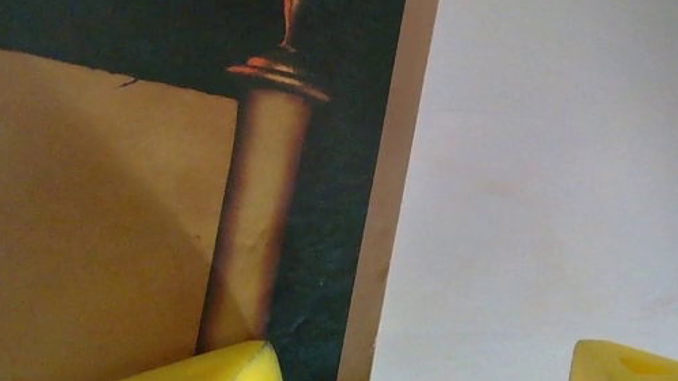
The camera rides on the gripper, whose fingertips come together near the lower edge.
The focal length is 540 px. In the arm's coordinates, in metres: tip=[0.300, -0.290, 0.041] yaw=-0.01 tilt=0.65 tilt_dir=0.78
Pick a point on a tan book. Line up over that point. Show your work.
Tan book: at (112, 185)
Spot straight below the gripper: (367, 331)
Gap right in the image ≈ -0.047 m
Gap up in the image ≈ 0.034 m
Image right, in the arm's axes = (cos(yaw), sin(yaw)) = (cos(-0.01), sin(-0.01)) = (1.000, -0.010)
Image up, in the arm's axes = (-sin(yaw), cos(yaw)) = (0.010, 1.000)
Move = gap right × image right + gap up × image up = -0.047 × (1.000, -0.010) + 0.034 × (0.010, 1.000) = (-0.047, 0.034) m
Goal = tip + move = (0.300, -0.290) + (-0.047, 0.034) = (0.253, -0.256) m
Length of the move = √((-0.047)² + 0.034²) = 0.058 m
Lined up before the move (within 0.02 m)? 0.058 ≥ 0.02, so no
